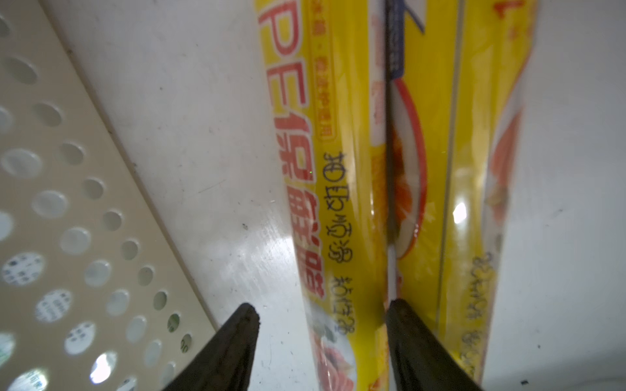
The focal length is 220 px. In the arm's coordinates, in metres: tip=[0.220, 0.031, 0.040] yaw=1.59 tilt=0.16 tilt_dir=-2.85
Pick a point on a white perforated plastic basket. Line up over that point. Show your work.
White perforated plastic basket: at (105, 323)
Going straight down, the gripper lands at: (316, 317)
Gap right in the picture ~ -0.081 m
Gap up in the picture ~ 0.005 m, ignoring height (the point only appears below the landing spot because of the viewpoint)
Picture right, in the arm's axes = (cos(yaw), sin(yaw)) = (cos(1.59), sin(1.59)) = (-0.019, 1.000)
Picture up, in the arm's axes = (-sin(yaw), cos(yaw)) = (-1.000, -0.019)
Move = gap right * picture right + gap up * picture up = -0.081 * (-0.019, 1.000) + 0.005 * (-1.000, -0.019) = (-0.003, -0.081) m
Goal = tip + move = (0.220, 0.031) + (-0.003, -0.081) = (0.217, -0.050) m
Distance to move = sqrt((-0.003)**2 + (-0.081)**2) = 0.081 m
Already lined up (within 0.02 m)? 0.081 >= 0.02, so no
